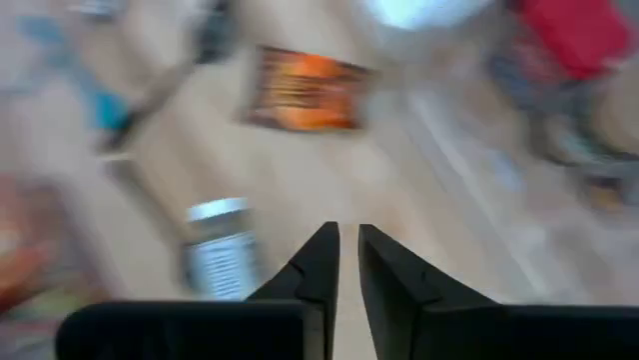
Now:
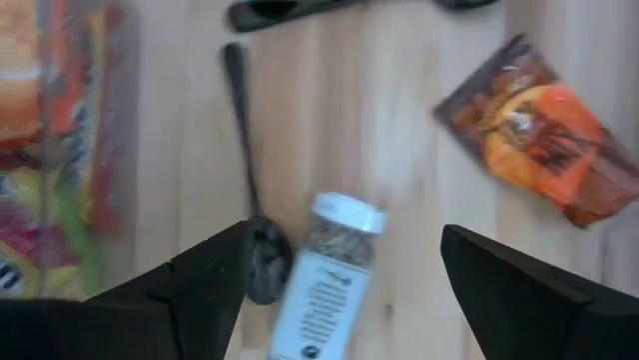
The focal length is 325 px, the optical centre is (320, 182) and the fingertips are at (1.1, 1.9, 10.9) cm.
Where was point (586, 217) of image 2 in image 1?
[357, 122]
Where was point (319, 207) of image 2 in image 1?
[191, 216]
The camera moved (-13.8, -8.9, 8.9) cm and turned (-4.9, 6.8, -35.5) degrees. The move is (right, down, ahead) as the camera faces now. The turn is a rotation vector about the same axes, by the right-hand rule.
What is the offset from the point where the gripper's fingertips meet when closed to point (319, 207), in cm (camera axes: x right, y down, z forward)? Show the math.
In image 1: (191, 216)
Lens distortion: small
Corrected for the turn = (191, 216) rotated by (4.9, -6.8, 35.5) degrees = (159, 93)
Shift in x = 159 - 319 = -160 px
Pixels from centre = 159 - 320 = -161 px
Depth = (focal length * move right - pixels from centre * move ahead) / shift = (325 * (-13.8) - (-161) * 8.9) / (-160) = (-4485 - (-1432.9)) / (-160) = -3052.1 / (-160) = 19.1 cm
Right of the camera = (x - centre x) * depth / focal length = (319 - 320) * 19.1 / 325 = -0.1 cm
Down from the camera = (y - centre y) * depth / focal length = (207 - 182) * 19.1 / 325 = 1.5 cm
From the fingertips = (right, down, depth) - fingertips = (-0.1, 1.5, 19.1) - (1.1, 1.9, 10.9) = (-1.2, -0.4, 8.2) cm
Would closing now pinch that exact spot? no
